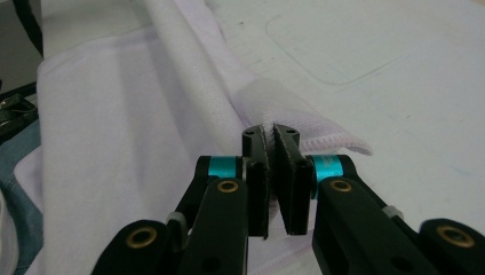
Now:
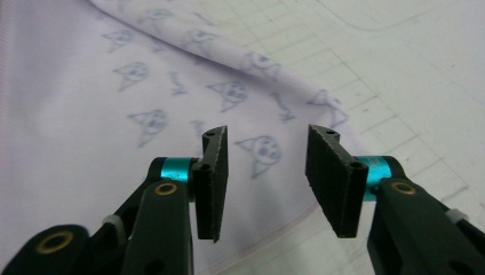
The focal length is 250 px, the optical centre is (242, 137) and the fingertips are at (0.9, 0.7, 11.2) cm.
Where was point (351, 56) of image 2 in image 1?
[320, 110]
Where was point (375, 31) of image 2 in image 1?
[342, 85]
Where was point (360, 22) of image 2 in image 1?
[329, 76]
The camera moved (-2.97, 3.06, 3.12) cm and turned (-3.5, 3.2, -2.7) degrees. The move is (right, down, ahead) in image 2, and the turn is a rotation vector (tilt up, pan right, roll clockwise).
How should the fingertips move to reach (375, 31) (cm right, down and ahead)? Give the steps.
Same point in image 1: (342, 85)
Lens distortion: small
Without the rotation = (342, 85) rotated by (3.5, -3.2, 2.7) degrees = (330, 75)
Disparity in x = 330 - 375 = -45 px
Pixels from centre = 330 - 242 = 88 px
Depth = (focal length × move right - pixels from centre × move ahead) / disparity = (250 × (-2.97) - 88 × 3.12) / (-45) = (-742.5 - 274.56) / (-45) = -1017.06 / (-45) = 22.6 cm
Right of the camera ≈ 12.2 cm
Down from the camera ≈ -9.7 cm
From the fingertips = (right, down, depth) - fingertips = (12.2, -9.7, 22.6) - (0.9, 0.7, 11.2) = (11.3, -10.4, 11.4) cm
If I closed now, would that point be between the fingertips? no
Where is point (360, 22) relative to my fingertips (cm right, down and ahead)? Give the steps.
Same point in image 1: (329, 76)
Lens distortion: small
Without the rotation = (329, 76) rotated by (3.5, -3.2, 2.7) degrees = (318, 65)
Disparity in y = 65 - 22 = 43 px
Pixels from centre = 65 - 137 = -72 px
Depth = (focal length × move down - pixels from centre × move ahead) / disparity = (250 × 3.06 - (-72) × 3.12) / 43 = (765 - (-224.64)) / 43 = 989.64 / 43 = 23.0 cm
Right of the camera ≈ 11.1 cm
Down from the camera ≈ -10.7 cm
From the fingertips = (right, down, depth) - fingertips = (11.1, -10.7, 23.0) - (0.9, 0.7, 11.2) = (10.2, -11.4, 11.8) cm
If I closed now, would that point be between the fingertips? no
